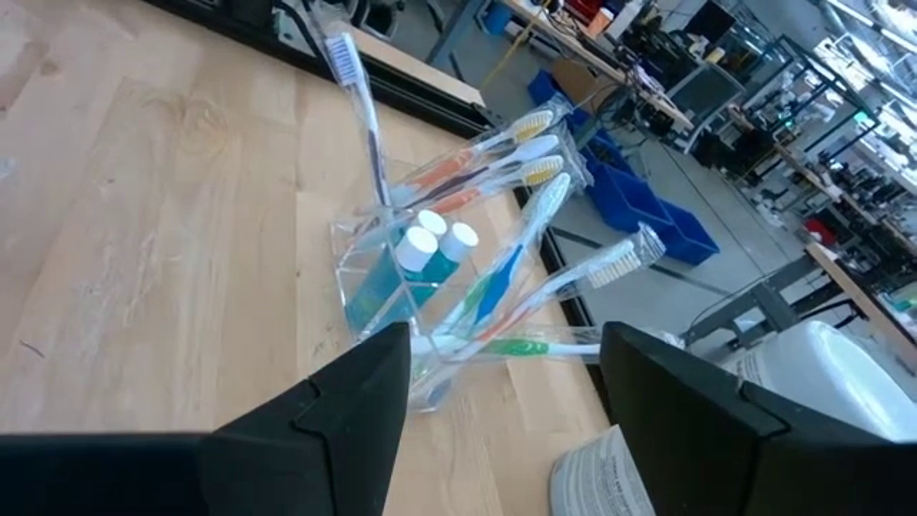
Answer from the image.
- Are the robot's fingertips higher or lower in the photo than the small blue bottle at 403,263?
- lower
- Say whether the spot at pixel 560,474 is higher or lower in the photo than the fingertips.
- lower
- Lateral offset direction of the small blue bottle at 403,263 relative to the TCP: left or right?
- left
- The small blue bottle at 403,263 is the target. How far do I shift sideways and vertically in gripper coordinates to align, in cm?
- 4.9 centimetres to the left, then 5.4 centimetres down
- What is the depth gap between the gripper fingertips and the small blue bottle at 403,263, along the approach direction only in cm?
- 19.0 centimetres
